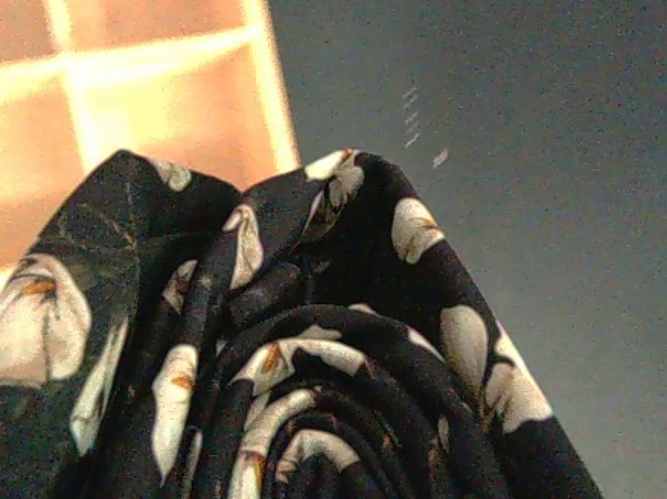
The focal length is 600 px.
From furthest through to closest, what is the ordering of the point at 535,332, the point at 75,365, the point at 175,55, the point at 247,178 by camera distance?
the point at 535,332
the point at 247,178
the point at 175,55
the point at 75,365

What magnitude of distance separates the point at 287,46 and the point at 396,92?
0.067m

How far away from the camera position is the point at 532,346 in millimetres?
379

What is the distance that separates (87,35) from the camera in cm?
26.8

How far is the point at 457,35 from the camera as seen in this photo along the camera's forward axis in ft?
1.119

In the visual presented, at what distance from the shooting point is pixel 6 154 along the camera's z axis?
0.262m

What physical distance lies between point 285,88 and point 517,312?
19.4 cm

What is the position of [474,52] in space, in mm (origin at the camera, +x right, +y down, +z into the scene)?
(81, -114, 346)

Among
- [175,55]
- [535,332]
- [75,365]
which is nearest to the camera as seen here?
[75,365]

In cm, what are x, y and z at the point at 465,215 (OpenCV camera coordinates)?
(7.6, -2.0, 35.3)

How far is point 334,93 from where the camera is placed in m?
0.317

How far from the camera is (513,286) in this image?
0.371 metres

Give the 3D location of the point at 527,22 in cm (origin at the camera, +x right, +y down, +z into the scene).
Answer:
(11.5, -13.6, 35.7)

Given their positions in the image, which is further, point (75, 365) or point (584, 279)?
point (584, 279)

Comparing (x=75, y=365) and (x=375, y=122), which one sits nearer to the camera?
(x=75, y=365)

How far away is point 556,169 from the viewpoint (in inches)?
14.72

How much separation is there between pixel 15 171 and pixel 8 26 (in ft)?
0.215

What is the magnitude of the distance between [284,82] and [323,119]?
0.029 metres

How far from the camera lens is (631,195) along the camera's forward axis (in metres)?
0.397

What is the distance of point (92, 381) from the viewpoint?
63 mm

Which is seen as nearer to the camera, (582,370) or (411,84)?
(411,84)

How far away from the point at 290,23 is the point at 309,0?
0.055 feet

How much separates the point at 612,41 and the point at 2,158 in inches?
14.18
